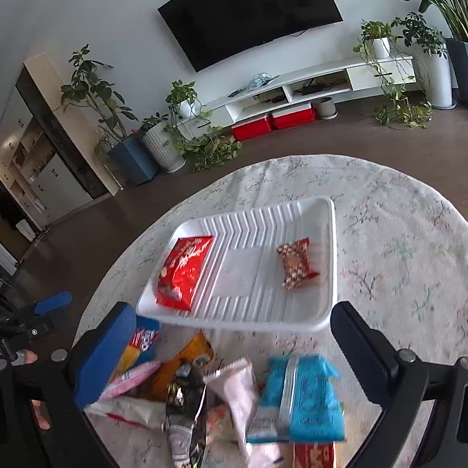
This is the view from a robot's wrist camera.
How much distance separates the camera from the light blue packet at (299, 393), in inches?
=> ~6.2 inches
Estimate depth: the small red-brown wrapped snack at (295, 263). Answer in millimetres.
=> ~286 millimetres
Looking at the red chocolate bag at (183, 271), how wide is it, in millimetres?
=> ~56 millimetres
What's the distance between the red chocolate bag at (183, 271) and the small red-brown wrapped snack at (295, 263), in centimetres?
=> ~14.8 centimetres
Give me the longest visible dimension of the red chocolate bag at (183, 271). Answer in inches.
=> ~4.3 inches
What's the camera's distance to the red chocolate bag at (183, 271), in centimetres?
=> ~32.8 centimetres
